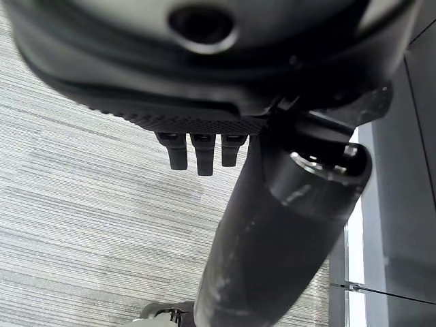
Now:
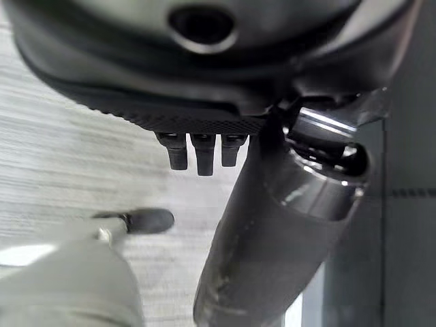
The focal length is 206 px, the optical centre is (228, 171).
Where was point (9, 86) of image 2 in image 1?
[99, 182]
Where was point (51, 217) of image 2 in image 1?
[111, 309]
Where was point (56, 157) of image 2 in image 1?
[126, 246]
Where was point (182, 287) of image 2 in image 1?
out of view
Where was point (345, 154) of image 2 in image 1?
on the gripper
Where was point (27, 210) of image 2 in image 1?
[92, 300]
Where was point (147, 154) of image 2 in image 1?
[202, 245]
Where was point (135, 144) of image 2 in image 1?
[193, 234]
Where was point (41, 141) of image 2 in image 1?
[116, 230]
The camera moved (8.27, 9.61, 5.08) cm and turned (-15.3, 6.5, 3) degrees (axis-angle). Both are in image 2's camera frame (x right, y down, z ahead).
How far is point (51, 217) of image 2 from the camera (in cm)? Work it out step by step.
Same point in image 1: (111, 309)
Lens distortion: small
Without the rotation = (111, 309) rotated by (15.3, -6.5, -3) degrees = (102, 252)
Disparity in x = 102 − 51 = 51 px
Pixels from centre = 102 − 228 = -126 px
Depth = (focal length × move right − pixels from centre × move ahead) ÷ disparity = (206 × 8.27 − (-126) × 5.08) ÷ 51 = (1703.62 − (-640.08)) ÷ 51 = 2343.7 ÷ 51 = 46.0 cm
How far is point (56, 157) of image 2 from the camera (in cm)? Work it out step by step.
Same point in image 1: (126, 246)
Lens distortion: small
Without the rotation = (126, 246) rotated by (15.3, -6.5, -3) degrees = (105, 196)
Disparity in x = 105 − 56 = 49 px
Pixels from centre = 105 − 228 = -123 px
Depth = (focal length × move right − pixels from centre × move ahead) ÷ disparity = (206 × 8.27 − (-123) × 5.08) ÷ 49 = (1703.62 − (-624.84)) ÷ 49 = 2328.46 ÷ 49 = 47.5 cm
